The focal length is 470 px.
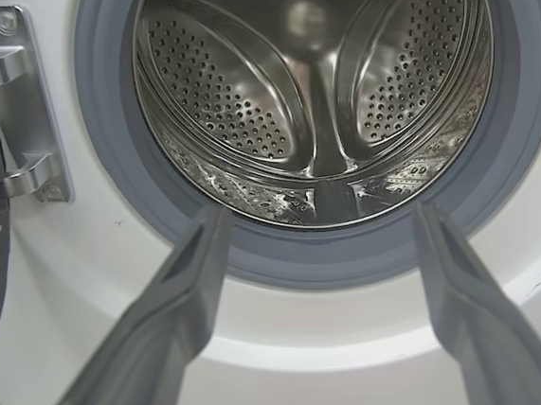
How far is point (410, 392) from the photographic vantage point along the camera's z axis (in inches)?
17.83

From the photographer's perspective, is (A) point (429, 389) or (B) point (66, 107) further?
(A) point (429, 389)

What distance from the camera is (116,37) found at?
31.9 cm

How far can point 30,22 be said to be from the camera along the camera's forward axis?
317 mm

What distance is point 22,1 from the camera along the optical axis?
0.311 meters

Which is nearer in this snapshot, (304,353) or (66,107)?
(66,107)

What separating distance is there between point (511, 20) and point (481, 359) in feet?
1.006

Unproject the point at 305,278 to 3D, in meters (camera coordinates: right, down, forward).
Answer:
(0.031, 0.068, 0.413)

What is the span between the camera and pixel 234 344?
1.464 feet

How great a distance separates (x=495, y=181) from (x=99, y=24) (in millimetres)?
309

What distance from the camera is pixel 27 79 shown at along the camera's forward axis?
0.330m

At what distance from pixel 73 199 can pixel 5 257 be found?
0.067 metres

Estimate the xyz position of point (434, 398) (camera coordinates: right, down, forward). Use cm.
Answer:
(16.5, 19.9, 45.7)

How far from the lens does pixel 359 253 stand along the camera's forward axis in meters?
0.411

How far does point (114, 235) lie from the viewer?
0.399 metres

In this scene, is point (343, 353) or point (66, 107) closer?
point (66, 107)

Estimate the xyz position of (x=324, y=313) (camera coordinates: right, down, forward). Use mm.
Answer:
(50, 104, 432)

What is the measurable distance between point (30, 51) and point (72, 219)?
0.434 ft

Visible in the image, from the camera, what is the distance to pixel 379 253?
399 millimetres

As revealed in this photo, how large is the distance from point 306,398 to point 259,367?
0.208 feet

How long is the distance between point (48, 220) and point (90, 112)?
10.3 centimetres
